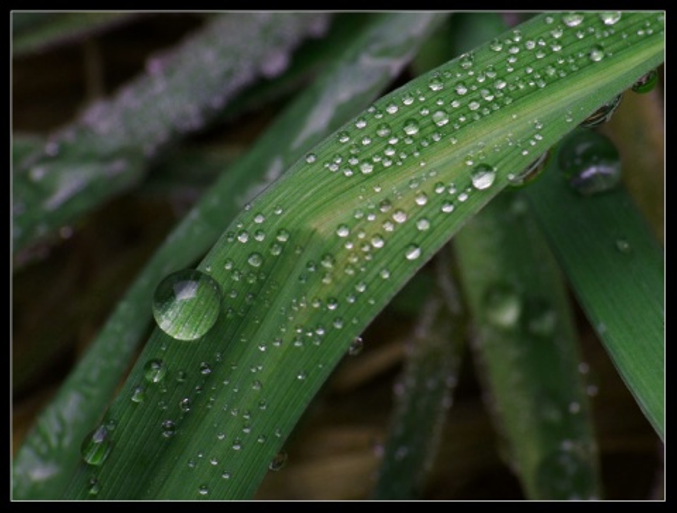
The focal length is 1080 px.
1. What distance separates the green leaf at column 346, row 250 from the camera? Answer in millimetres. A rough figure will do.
about 65 millimetres
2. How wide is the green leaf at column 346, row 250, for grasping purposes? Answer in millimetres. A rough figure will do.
about 10 millimetres
